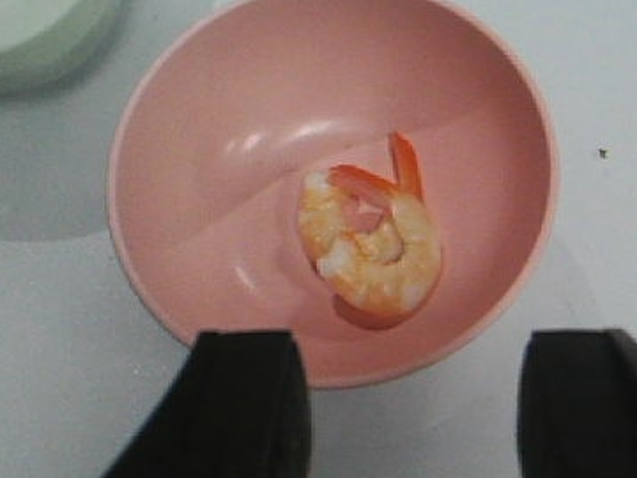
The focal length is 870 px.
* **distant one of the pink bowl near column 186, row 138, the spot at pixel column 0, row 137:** The spot at pixel column 0, row 137.
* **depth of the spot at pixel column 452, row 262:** 0.297 m.
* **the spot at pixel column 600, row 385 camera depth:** 0.095 m.
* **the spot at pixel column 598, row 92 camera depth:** 0.328 m.
